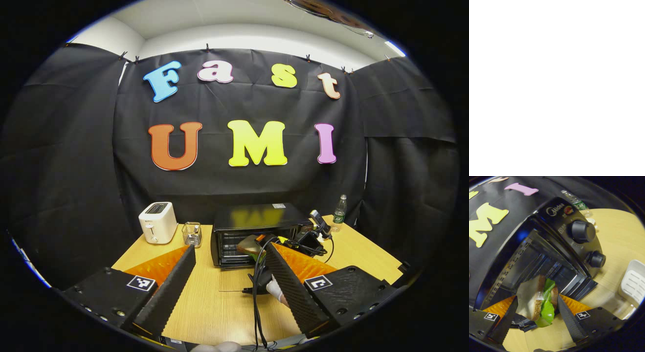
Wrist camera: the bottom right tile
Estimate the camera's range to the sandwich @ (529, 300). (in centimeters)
11.9 cm

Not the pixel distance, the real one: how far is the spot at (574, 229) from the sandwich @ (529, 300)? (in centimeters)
14.2 cm

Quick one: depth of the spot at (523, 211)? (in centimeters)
39.2 cm

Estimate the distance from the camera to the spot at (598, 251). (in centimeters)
14.1 cm

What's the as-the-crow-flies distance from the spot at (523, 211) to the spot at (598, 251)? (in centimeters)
54.4 cm

